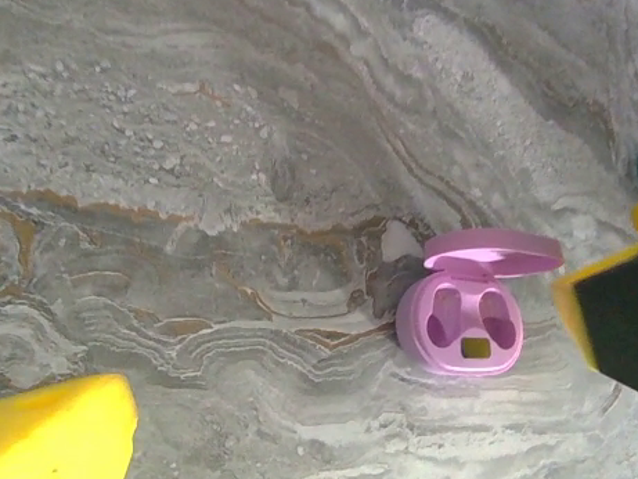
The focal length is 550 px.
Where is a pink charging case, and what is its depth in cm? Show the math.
Pixel: (467, 326)
Opposite edges: (439, 372), (505, 230)
Apparent span = √((505 - 439)² + (372 - 230)²) = 157 px
Actual span ≈ 6.0 cm
Depth = focal length × actual span / apparent span = 550 × 6.0 / 157 = 21.0 cm
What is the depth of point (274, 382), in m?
0.184
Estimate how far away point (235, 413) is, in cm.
17.4
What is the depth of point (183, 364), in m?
0.170
